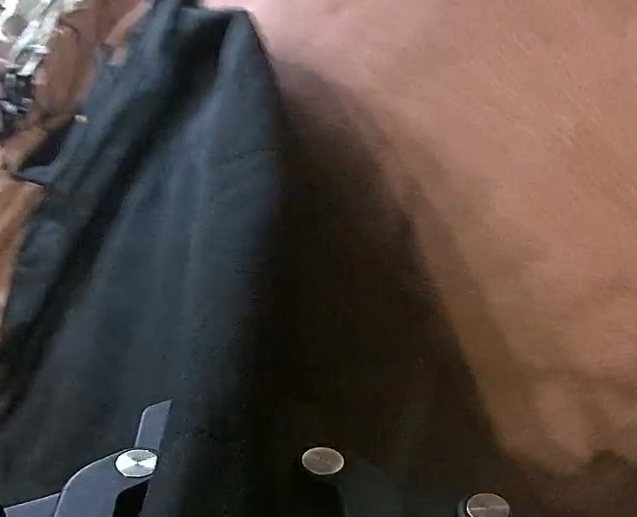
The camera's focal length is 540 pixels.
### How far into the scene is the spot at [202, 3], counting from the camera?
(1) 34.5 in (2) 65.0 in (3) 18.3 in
(3) 18.3 in

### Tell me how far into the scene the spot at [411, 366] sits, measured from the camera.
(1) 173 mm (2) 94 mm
(1) 173 mm

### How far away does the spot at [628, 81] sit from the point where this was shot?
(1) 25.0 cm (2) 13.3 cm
(2) 13.3 cm

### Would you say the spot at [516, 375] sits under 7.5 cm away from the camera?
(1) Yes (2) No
(2) No

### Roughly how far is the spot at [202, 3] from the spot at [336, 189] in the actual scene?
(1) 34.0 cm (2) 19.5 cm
(1) 34.0 cm

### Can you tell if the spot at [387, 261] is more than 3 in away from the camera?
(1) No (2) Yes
(2) Yes

